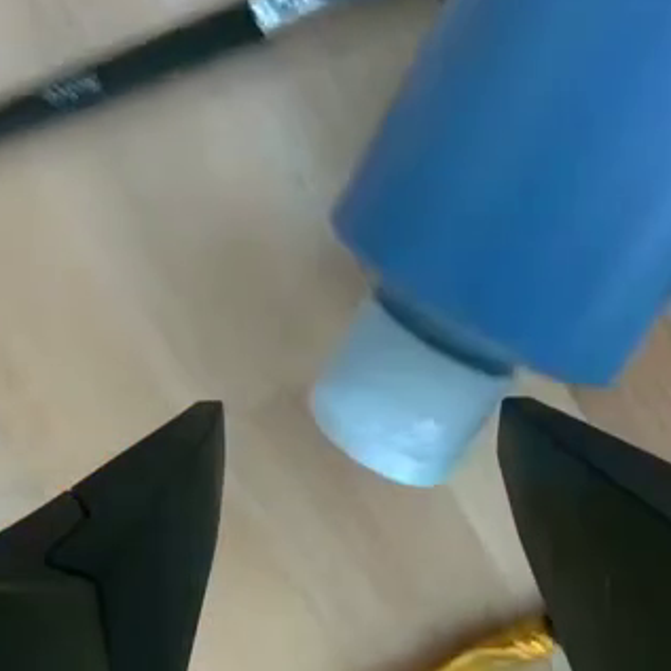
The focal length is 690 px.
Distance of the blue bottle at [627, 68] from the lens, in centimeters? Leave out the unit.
8.1
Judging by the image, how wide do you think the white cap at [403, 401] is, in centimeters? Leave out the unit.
2.6
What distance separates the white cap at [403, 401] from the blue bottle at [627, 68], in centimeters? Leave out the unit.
5.5
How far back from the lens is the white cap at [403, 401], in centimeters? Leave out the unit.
10.8
